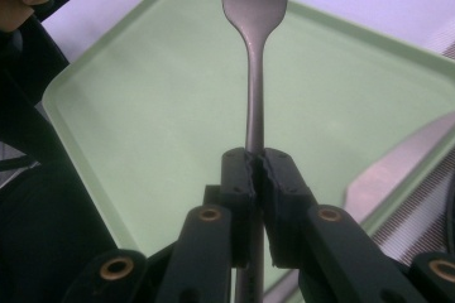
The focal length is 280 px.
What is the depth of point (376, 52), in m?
0.224
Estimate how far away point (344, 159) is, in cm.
19.6
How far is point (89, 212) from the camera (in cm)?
25.2
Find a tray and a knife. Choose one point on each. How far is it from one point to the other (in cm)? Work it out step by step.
Tray: at (145, 102), depth ≈ 28.9 cm
Knife: at (376, 183), depth ≈ 17.9 cm
Offset in the image plane ≈ 19.7 cm
Depth offset = 28.9 - 17.9 = 11.0 cm
Total distance = √(offset in the image plane² + depth offset²) = √(19.7² + 11.0²) = 22.6 cm
